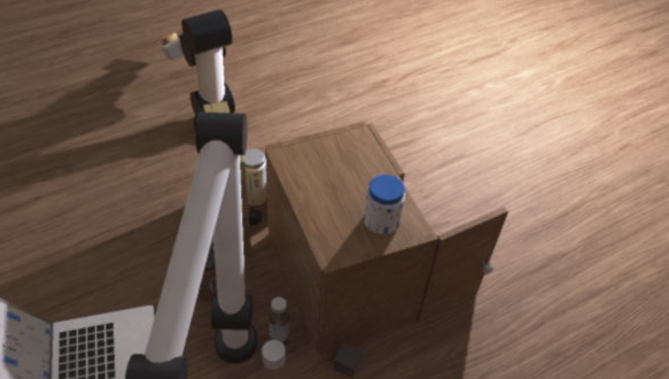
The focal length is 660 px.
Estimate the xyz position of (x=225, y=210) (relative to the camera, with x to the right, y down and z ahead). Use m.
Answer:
(-0.187, 0.036, 1.134)

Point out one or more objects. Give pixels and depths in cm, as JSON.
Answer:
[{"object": "bottle", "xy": [279, 321], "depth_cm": 134.9}, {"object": "jar", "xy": [255, 176], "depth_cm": 158.7}]

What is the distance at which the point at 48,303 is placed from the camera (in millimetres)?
1461

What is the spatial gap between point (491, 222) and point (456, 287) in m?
0.210

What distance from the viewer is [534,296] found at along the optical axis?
1.537 meters

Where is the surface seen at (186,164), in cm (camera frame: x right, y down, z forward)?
(-39.5, -6.6, 175.8)

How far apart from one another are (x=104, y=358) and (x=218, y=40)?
763mm

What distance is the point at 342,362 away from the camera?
1355 millimetres

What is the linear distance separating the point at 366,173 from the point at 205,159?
415 millimetres

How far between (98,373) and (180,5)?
135.0 cm

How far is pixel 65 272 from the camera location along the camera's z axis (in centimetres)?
151.6

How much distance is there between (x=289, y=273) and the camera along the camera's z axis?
147.9 centimetres

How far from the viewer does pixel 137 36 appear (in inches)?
83.46

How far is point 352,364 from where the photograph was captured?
4.437 feet

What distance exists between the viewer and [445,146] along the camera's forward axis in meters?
1.852
